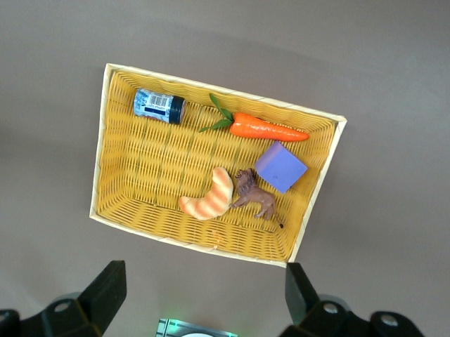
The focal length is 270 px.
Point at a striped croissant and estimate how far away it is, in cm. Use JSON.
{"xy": [207, 207], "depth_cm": 50.8}
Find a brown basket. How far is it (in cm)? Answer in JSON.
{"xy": [152, 161], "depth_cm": 52.3}
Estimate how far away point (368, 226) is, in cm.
54.6
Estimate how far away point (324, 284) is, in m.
0.589
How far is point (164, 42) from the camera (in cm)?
46.5
